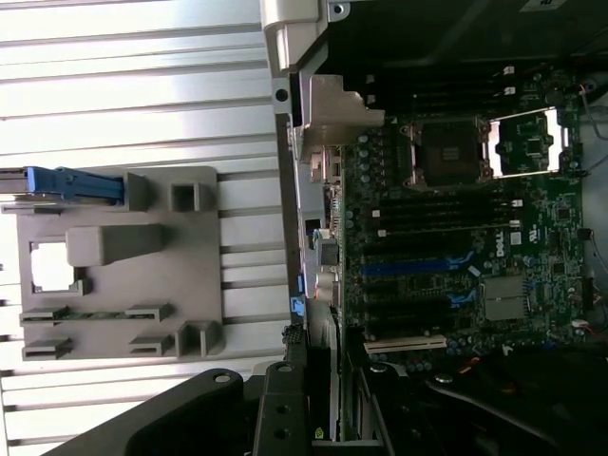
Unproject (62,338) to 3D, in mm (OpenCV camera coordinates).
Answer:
(-263, 116, 405)

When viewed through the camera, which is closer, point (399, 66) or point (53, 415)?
point (399, 66)

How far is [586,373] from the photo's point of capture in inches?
13.04

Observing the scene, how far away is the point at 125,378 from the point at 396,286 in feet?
1.048

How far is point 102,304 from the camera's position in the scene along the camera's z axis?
0.407 m

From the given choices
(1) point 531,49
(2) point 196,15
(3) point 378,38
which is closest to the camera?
(3) point 378,38

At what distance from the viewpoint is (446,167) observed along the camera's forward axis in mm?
392

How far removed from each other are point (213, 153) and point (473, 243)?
29.7cm

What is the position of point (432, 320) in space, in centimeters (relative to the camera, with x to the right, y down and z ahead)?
(13.9, 9.4, 40.0)

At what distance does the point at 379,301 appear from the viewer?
399mm

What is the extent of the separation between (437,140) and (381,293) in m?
0.172

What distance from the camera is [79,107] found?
1.326ft

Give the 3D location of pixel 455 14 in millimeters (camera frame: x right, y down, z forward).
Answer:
(120, -172, 292)

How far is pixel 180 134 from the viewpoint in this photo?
1.330 ft

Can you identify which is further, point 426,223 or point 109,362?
point 109,362

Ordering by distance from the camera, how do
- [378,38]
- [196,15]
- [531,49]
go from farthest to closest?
[196,15], [531,49], [378,38]

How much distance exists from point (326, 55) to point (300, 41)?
0.023 metres

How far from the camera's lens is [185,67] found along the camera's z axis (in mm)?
402

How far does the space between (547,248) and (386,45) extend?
27.3 cm

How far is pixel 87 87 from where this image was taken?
40.3cm

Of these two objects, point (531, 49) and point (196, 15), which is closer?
point (531, 49)

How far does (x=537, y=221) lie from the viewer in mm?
399

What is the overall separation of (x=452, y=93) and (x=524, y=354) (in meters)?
0.281
